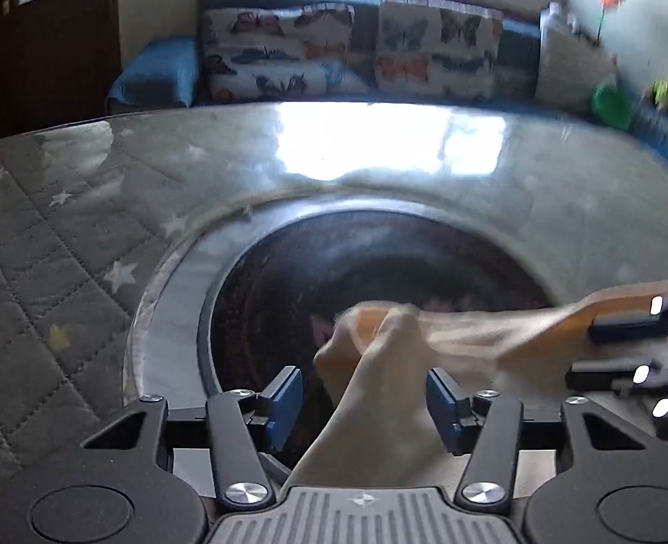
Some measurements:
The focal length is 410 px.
nearer item, the spot at (x=314, y=358) vs the spot at (x=75, y=114) - The spot at (x=314, y=358)
foreground pick, the spot at (x=631, y=46) vs the spot at (x=495, y=342) - The spot at (x=495, y=342)
farther from lens, the spot at (x=183, y=149) or the spot at (x=275, y=109) - The spot at (x=275, y=109)
depth to the spot at (x=113, y=202) - 30.3 centimetres
spatial distance the spot at (x=113, y=202) to the spot at (x=495, y=342) - 30.6 centimetres
